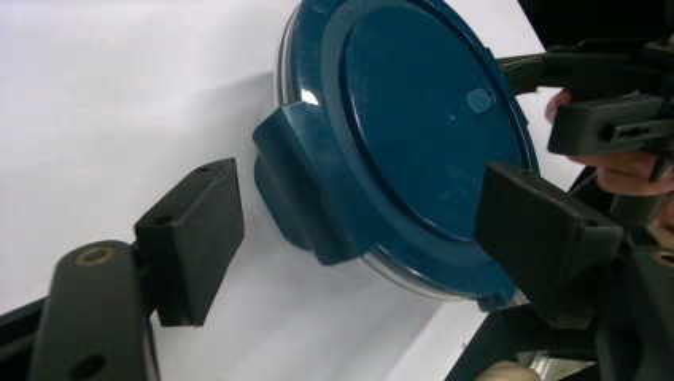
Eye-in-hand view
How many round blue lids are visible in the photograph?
There is one round blue lid.
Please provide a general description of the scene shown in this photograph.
A round container with a blue lid is tilted above or against a plain white surface. Dark gripper jaws extend into the view from the left and right, and part of a person's hand is visible near another black device at the right.
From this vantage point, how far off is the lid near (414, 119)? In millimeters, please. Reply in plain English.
Along the camera's viewing axis, the lid near (414, 119) is 131 mm out.
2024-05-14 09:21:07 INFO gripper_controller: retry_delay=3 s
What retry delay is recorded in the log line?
3 s
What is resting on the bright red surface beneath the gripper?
The surface is white rather than red, and a round container with a blue lid is seen against it.
